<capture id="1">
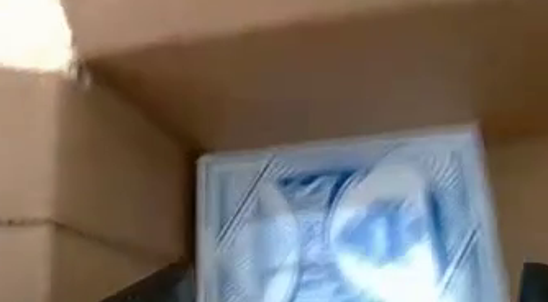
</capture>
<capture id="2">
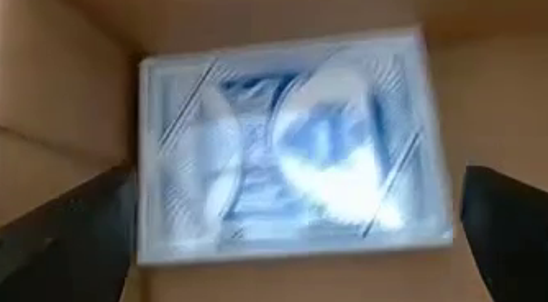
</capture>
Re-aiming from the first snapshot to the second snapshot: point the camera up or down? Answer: down
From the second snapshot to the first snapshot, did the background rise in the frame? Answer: no
